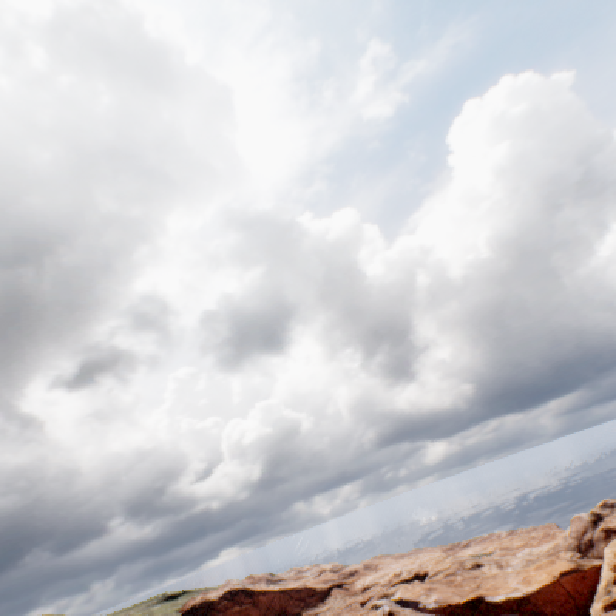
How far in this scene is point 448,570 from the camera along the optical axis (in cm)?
7425

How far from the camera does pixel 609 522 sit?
2952 inches

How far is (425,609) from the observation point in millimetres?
62673

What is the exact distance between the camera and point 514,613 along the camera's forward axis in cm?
5894

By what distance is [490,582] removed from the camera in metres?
68.0

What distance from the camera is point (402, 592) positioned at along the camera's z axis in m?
67.3

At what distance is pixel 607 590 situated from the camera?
2169 inches

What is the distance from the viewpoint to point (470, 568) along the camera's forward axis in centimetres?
7380

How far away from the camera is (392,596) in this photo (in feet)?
222
